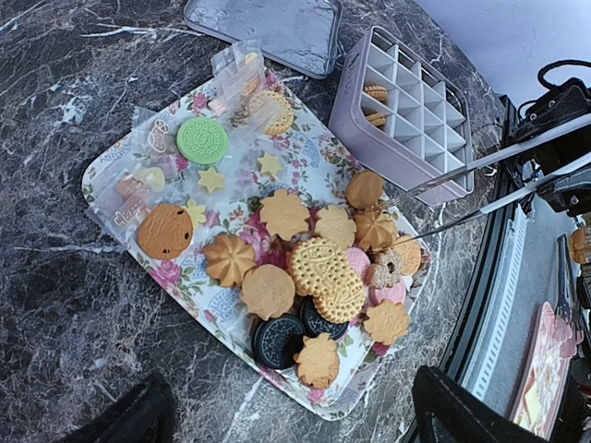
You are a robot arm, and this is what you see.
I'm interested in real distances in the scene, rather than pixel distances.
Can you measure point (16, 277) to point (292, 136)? approx. 274 mm
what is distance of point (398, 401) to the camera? approx. 285 mm
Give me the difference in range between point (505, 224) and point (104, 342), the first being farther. approx. 263 mm
